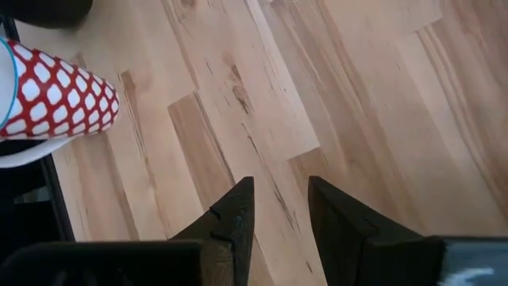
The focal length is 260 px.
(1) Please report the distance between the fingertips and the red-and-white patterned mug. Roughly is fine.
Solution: 9 inches
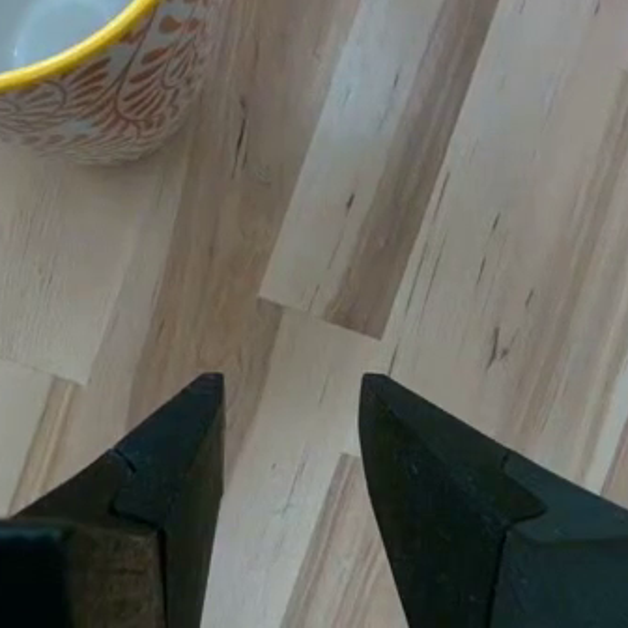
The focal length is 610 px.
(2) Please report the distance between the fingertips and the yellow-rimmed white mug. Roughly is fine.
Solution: 3 inches
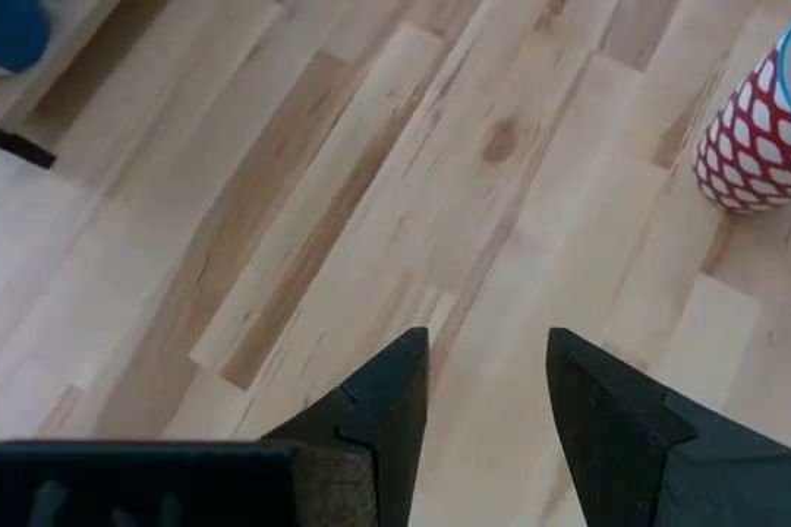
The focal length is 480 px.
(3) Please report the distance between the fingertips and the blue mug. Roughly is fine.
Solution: 14 inches
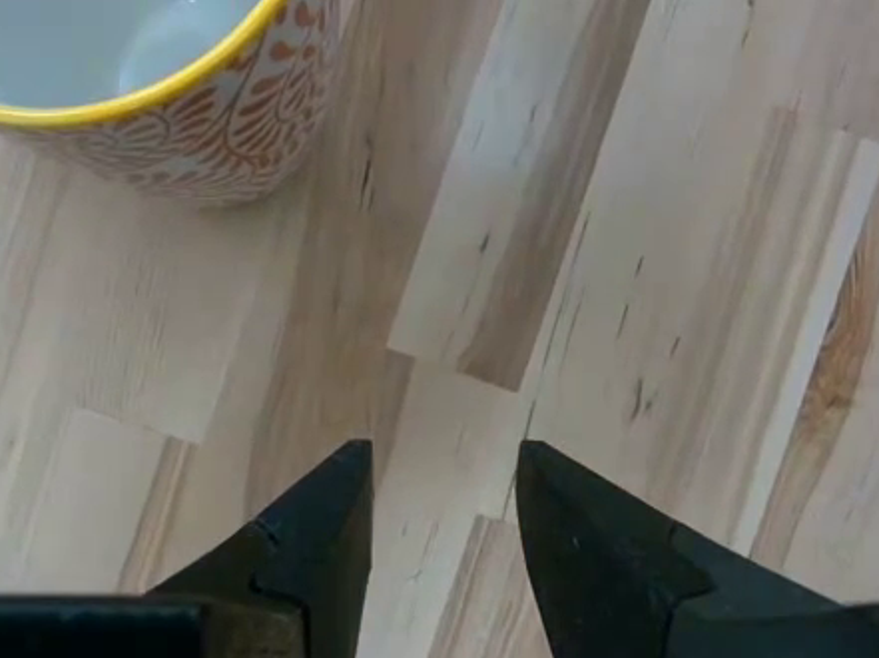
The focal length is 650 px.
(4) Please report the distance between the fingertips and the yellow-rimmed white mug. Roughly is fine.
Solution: 3 inches
